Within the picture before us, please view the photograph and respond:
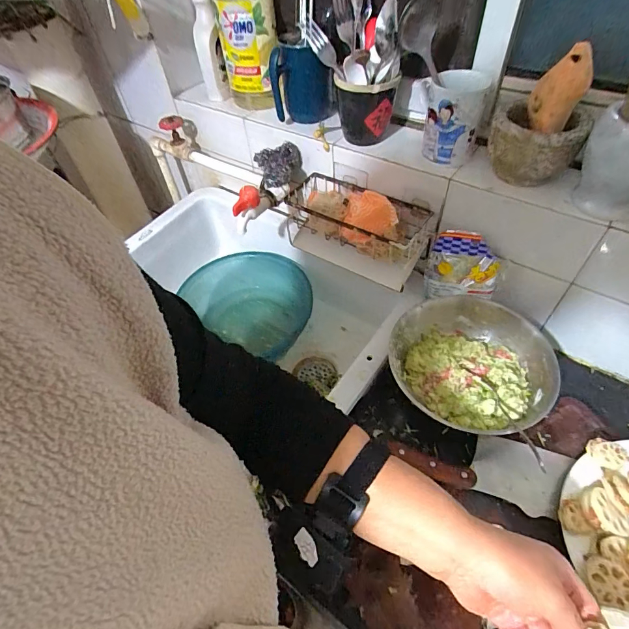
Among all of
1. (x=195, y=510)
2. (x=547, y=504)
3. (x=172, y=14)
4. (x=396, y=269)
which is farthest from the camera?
(x=172, y=14)

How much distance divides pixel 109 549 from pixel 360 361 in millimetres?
455

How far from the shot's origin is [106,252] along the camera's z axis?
0.184m

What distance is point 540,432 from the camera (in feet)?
1.686

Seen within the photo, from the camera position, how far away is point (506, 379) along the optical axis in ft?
1.761

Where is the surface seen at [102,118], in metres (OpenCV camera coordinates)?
(-0.494, -0.456, 0.885)

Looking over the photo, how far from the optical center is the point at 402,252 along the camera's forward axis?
56.6cm

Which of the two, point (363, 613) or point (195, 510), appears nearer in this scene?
point (195, 510)

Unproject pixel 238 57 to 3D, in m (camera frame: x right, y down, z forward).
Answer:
(-0.135, -0.457, 0.675)

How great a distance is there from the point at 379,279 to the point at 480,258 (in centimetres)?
15.6

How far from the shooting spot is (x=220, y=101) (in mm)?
757

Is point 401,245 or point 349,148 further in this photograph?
point 349,148

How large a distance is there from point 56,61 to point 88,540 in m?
0.941

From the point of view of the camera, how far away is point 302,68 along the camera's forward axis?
0.597 m

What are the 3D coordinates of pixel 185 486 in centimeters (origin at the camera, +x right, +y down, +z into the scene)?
(-6.7, 8.9, 19.6)

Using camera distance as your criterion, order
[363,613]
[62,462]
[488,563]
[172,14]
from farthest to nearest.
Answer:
1. [172,14]
2. [363,613]
3. [488,563]
4. [62,462]

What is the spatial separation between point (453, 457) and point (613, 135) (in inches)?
16.59

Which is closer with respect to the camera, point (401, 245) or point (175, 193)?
point (401, 245)

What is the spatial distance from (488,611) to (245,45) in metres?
0.827

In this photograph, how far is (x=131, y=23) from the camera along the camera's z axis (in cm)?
67.4

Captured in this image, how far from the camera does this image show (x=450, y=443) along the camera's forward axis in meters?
0.530

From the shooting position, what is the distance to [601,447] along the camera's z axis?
461 mm

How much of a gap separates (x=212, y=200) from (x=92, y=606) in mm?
835
